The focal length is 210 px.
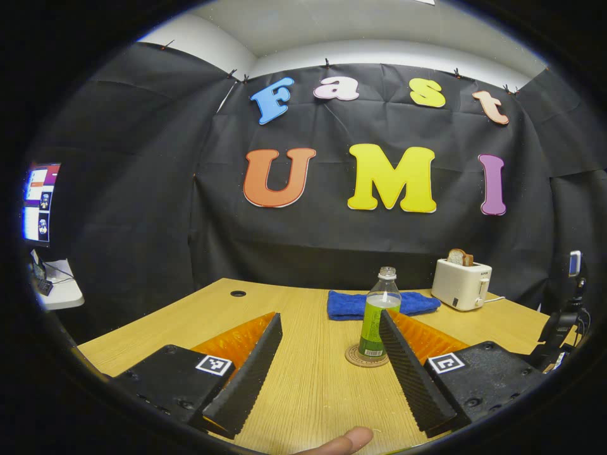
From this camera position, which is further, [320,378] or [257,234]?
[257,234]

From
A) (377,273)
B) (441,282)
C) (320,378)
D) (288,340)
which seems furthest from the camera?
(377,273)

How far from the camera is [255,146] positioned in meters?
0.76

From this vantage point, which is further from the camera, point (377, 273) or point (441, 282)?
point (377, 273)

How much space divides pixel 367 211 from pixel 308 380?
1.912ft

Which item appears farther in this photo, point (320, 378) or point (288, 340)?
point (288, 340)

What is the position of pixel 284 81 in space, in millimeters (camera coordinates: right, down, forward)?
(-129, -829, 757)

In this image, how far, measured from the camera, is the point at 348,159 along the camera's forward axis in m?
0.68

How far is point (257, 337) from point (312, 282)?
0.60 m

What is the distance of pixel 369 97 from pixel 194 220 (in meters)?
0.94

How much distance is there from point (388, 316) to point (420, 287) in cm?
62.5

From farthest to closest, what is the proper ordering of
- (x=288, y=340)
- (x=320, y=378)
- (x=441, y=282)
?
1. (x=441, y=282)
2. (x=288, y=340)
3. (x=320, y=378)

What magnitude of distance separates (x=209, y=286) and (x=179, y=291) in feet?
0.70

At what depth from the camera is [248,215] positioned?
73.3 centimetres

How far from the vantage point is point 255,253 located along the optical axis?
28.54 inches

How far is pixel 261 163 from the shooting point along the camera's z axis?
746 millimetres

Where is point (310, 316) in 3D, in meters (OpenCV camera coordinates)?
(0.011, 0.247, 0.450)

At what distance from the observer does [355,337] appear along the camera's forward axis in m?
0.34

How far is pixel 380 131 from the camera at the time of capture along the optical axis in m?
0.65

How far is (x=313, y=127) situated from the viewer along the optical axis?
722mm

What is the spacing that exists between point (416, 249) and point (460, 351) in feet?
2.09

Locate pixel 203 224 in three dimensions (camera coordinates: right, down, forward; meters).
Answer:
(-0.416, -0.018, 0.764)

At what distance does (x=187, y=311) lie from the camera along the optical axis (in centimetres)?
40.2
